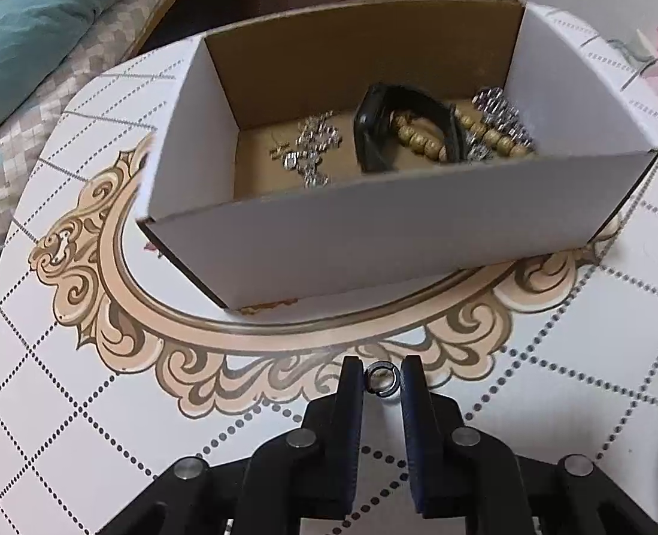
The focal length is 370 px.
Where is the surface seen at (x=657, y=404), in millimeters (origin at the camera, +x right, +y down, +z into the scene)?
(145, 63, 107)

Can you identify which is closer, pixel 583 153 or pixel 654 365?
pixel 583 153

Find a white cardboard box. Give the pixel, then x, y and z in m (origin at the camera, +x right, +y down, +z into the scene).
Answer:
(376,234), at (0.015, -0.011, 0.118)

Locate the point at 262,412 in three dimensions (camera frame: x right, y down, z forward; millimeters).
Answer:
(-28, 57, 137)

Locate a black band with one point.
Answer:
(376,127)

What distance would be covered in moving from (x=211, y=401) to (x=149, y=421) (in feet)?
0.11

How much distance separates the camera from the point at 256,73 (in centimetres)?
17.5

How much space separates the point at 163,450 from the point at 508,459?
13.8 centimetres

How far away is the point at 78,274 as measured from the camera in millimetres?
183

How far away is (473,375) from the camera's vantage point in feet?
0.43

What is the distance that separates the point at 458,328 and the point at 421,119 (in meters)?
0.11

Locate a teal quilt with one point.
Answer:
(47, 13)

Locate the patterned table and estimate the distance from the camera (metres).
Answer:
(585, 402), 0.117 metres

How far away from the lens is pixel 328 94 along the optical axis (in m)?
0.19

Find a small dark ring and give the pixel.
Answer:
[382, 380]

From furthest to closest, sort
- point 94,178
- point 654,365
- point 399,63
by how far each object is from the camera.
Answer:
point 94,178
point 399,63
point 654,365

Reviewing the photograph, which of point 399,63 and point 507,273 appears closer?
point 507,273

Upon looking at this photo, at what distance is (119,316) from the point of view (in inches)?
6.55

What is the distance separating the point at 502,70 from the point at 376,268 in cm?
15.1

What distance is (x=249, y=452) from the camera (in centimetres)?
13.1

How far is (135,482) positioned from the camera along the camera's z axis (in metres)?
0.13

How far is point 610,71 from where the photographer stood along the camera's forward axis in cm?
21.0
